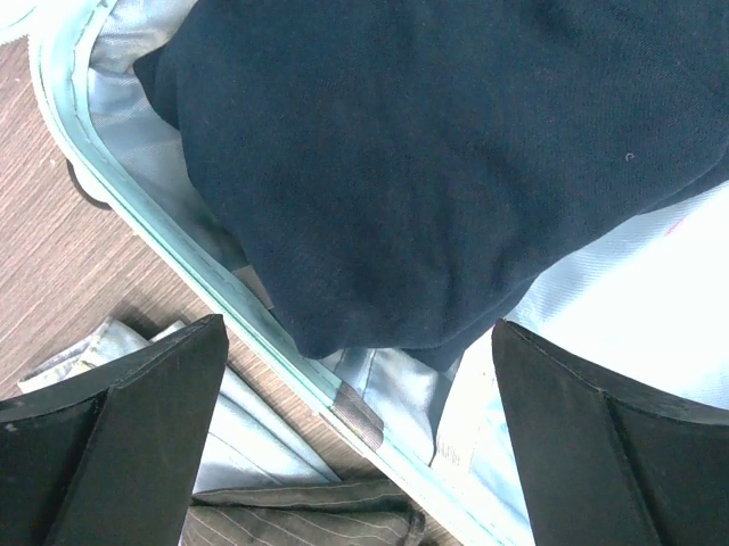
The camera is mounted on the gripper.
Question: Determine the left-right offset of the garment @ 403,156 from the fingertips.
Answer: Right by 1.9 cm.

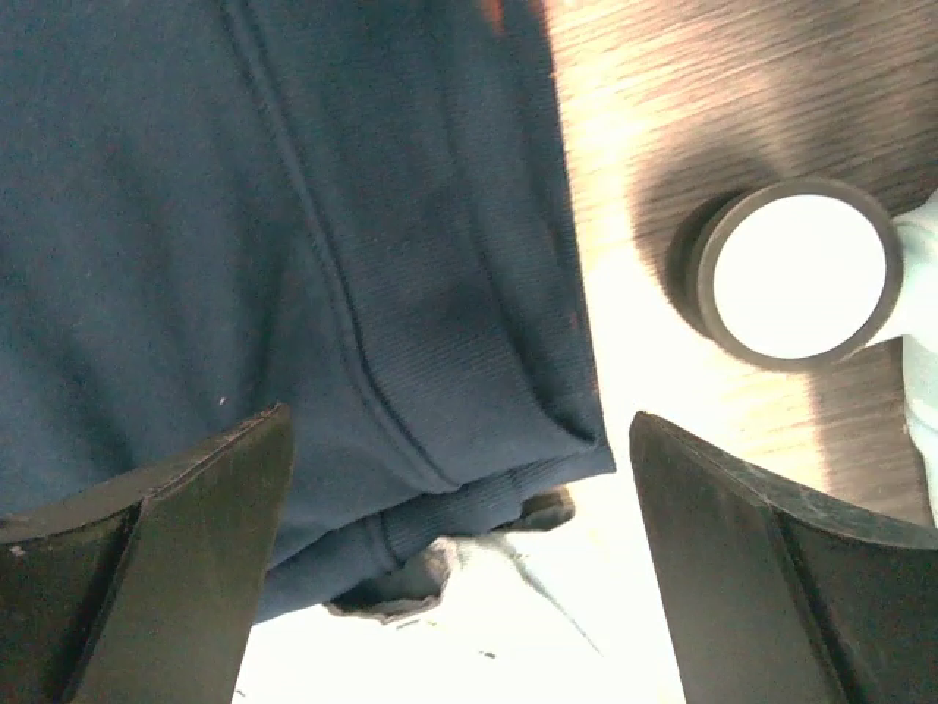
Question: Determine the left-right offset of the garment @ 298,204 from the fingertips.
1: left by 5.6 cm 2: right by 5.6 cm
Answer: 1

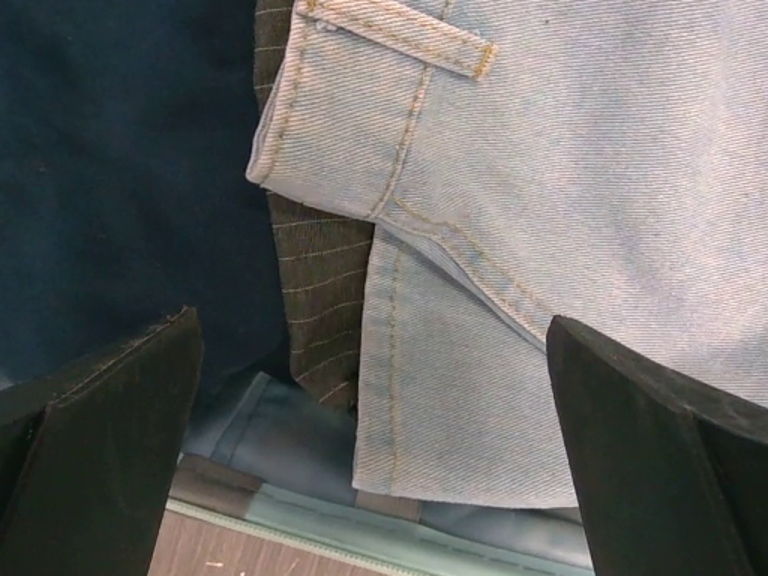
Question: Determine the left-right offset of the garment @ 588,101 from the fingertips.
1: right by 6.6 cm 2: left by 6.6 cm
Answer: 1

